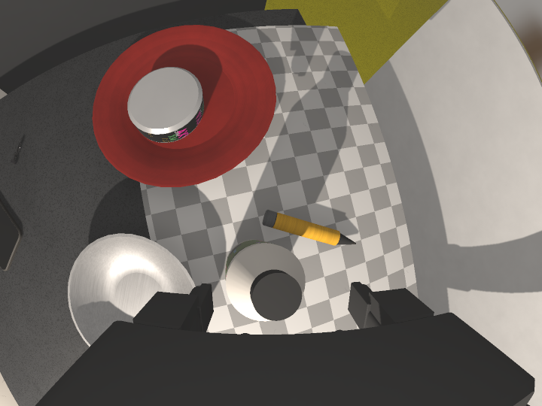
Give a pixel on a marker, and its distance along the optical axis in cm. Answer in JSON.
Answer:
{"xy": [304, 228], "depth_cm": 26.9}

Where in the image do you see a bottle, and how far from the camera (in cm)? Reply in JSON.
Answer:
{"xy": [269, 286], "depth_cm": 14.2}

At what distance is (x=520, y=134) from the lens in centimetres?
29.6

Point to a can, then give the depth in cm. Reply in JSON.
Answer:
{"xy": [166, 104], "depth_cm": 23.6}

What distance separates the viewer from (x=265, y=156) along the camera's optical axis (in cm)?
28.8

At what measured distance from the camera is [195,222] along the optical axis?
26.7 centimetres

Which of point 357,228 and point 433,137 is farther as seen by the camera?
point 433,137

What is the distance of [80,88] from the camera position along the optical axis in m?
0.255

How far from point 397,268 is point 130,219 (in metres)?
0.337

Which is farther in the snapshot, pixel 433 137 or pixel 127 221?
pixel 433 137

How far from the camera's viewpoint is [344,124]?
312 millimetres

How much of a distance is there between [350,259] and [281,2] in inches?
53.79

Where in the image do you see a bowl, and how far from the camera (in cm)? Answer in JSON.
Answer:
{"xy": [120, 281], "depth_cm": 24.0}

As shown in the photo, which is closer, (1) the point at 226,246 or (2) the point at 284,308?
(2) the point at 284,308

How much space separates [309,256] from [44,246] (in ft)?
1.096

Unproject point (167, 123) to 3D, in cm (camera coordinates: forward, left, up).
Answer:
(23.4, 10.4, 8.0)

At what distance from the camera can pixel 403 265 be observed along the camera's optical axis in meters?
0.307

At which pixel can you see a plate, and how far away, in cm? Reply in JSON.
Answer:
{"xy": [221, 122], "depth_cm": 28.0}

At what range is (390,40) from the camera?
1157mm

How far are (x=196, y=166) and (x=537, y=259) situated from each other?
62.7 centimetres

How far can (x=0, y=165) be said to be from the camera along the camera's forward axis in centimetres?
21.9

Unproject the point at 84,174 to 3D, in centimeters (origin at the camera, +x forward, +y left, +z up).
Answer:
(24.8, 22.4, 3.5)
